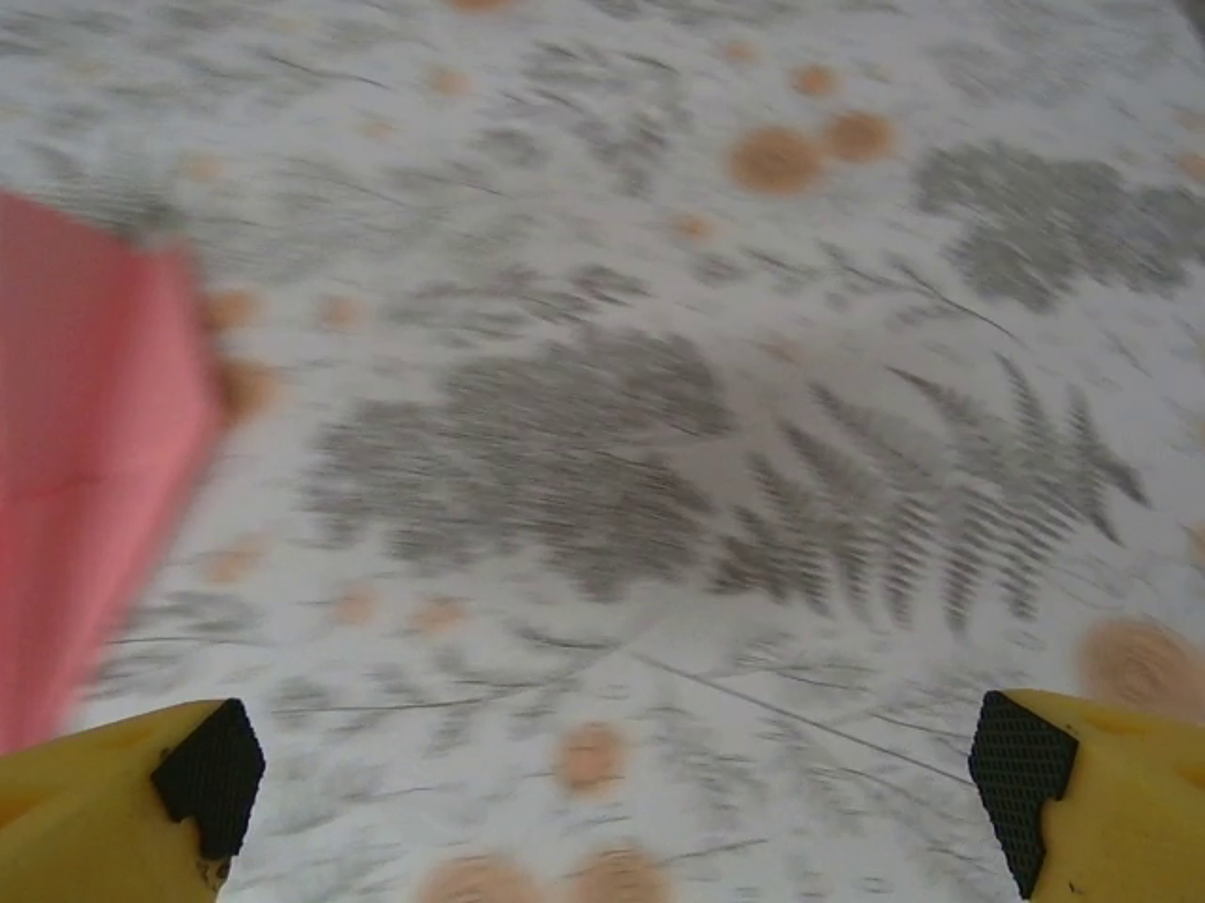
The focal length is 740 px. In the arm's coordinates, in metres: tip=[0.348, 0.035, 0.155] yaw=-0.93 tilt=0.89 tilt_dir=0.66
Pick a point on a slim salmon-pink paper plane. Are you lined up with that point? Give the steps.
Slim salmon-pink paper plane: at (110, 403)
Spot straight below the gripper: (626, 772)
Error right in the picture ≈ -0.185 m
Error up in the picture ≈ 0.127 m
Picture right, in the arm's axes = (cos(yaw), sin(yaw)) = (cos(-0.93), sin(-0.93)) = (0.598, -0.802)
Picture up, in the arm's axes = (-sin(yaw), cos(yaw)) = (0.802, 0.598)
Move = error right × picture right + error up × picture up = -0.185 × (0.598, -0.802) + 0.127 × (0.802, 0.598) = (-0.009, 0.224) m
Goal = tip + move = (0.348, 0.035) + (-0.009, 0.224) = (0.339, 0.259) m
Distance to move = √((-0.009)² + 0.224²) = 0.224 m
Lined up (within 0.02 m)? 0.224 ≥ 0.02, so no
